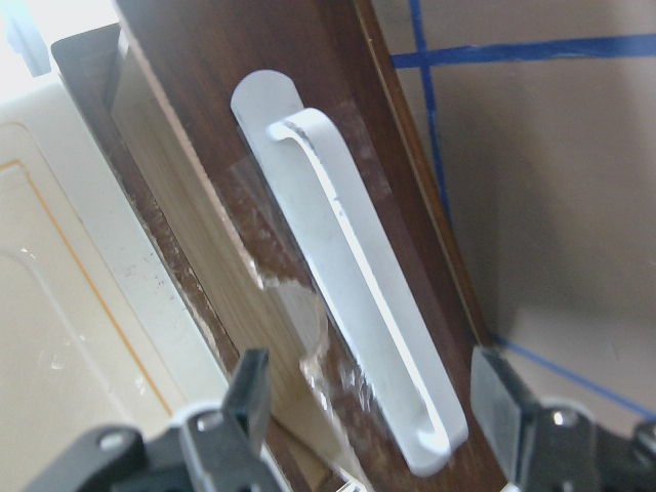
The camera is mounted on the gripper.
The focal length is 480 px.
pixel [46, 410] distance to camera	26.6 centimetres.
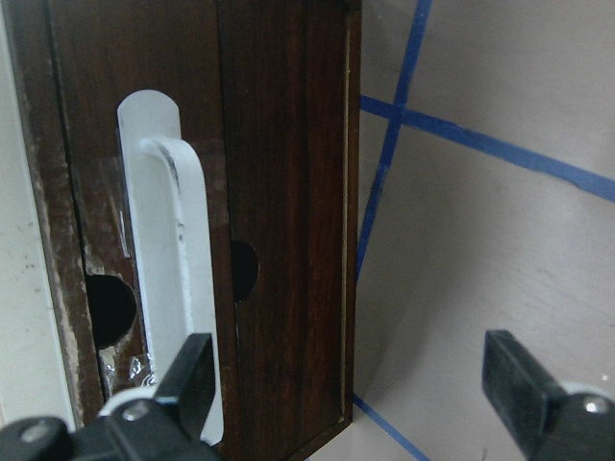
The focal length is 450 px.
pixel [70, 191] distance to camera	19.0 centimetres.
